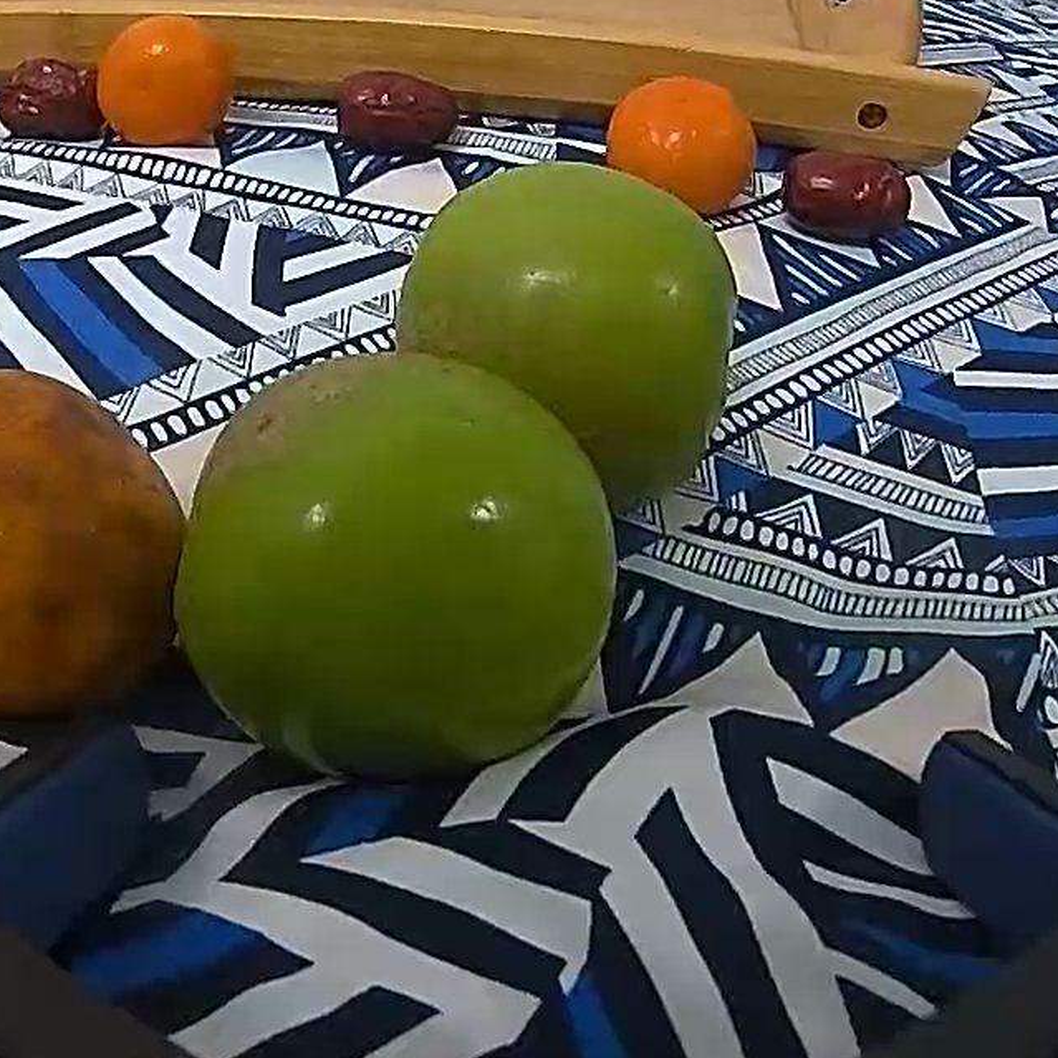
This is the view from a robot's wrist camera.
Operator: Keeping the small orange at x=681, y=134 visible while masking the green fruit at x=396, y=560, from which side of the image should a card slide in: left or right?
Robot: left
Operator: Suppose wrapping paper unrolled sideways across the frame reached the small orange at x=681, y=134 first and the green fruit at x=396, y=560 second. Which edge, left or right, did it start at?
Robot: right
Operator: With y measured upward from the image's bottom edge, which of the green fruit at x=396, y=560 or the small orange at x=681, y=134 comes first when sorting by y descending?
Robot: the small orange
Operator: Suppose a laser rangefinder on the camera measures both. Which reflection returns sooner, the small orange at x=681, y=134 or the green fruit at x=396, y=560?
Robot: the green fruit
